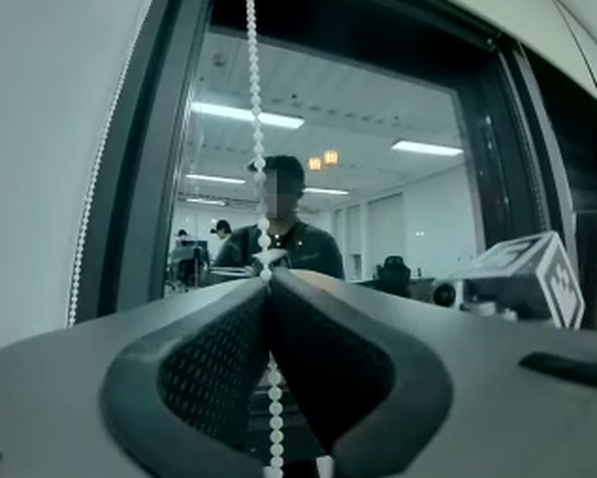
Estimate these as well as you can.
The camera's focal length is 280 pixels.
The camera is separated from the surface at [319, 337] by 3.6 in.
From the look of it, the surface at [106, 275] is 9.8 in from the camera.
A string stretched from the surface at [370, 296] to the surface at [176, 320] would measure 2.3 in.
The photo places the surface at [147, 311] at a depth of 3.2 in.
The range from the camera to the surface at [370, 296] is 3.7 in.
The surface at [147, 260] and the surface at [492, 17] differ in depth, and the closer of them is the surface at [147, 260].
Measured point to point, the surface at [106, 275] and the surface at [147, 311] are 8.6 in apart.
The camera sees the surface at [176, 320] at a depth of 3.1 in.
